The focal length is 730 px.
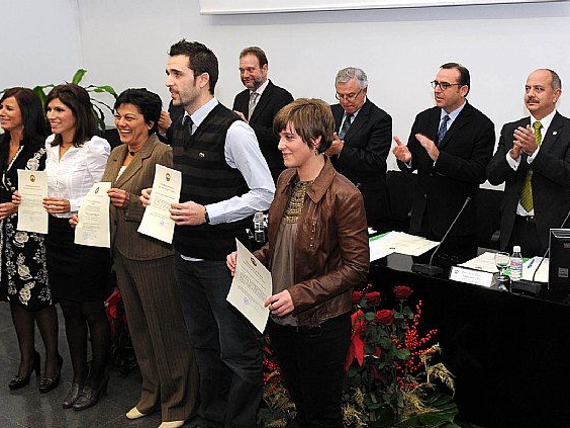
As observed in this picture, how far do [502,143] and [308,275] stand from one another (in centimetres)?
198

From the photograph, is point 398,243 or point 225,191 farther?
point 398,243

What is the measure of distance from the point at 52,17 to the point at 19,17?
1.31 feet

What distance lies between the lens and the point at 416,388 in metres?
3.39

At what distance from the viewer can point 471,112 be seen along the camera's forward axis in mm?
4214

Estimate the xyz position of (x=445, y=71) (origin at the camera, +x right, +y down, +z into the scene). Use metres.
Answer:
(0.92, -0.82, 4.20)

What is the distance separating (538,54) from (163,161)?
2.87 m

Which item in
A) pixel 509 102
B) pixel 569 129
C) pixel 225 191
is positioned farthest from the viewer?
pixel 509 102

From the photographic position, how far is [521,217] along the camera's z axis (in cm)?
405

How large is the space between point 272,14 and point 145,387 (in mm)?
3662

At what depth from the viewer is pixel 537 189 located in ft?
12.9

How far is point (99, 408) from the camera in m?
3.91

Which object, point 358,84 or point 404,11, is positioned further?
point 404,11

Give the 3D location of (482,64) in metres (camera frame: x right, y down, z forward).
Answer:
(1.40, -1.06, 5.20)

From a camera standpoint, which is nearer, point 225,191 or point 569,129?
point 225,191

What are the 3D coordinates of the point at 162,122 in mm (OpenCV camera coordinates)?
(-795, -589, 4731)

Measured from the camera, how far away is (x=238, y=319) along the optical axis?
3.16 meters

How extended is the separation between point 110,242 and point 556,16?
328 centimetres

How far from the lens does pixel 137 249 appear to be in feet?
11.3

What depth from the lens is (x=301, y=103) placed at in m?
2.60

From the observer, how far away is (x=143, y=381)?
399 centimetres

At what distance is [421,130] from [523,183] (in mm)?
715

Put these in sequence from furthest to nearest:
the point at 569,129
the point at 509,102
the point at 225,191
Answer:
the point at 509,102 > the point at 569,129 > the point at 225,191
